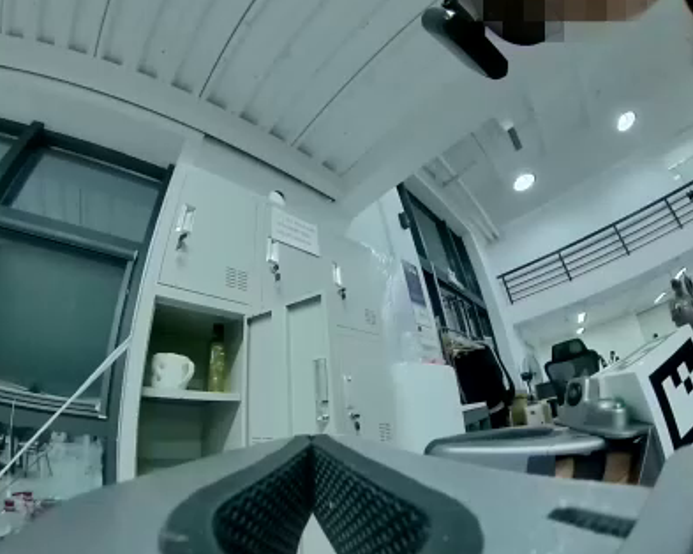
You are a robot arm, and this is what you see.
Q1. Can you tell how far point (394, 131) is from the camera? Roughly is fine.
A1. 1957 mm

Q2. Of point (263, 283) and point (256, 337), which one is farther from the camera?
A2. Point (263, 283)

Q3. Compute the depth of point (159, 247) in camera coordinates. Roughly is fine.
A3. 580 mm

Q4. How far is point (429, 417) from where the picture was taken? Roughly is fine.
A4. 1056 mm

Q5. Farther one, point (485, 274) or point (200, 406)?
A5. Point (485, 274)

